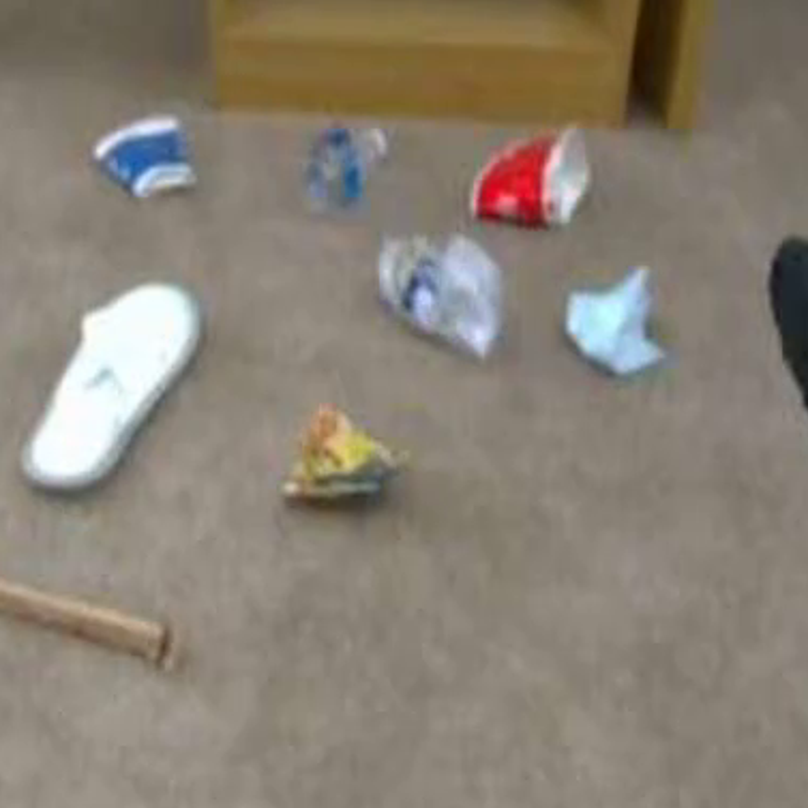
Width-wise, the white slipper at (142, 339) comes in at 9 cm.
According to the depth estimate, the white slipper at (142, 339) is 100 cm from the camera.
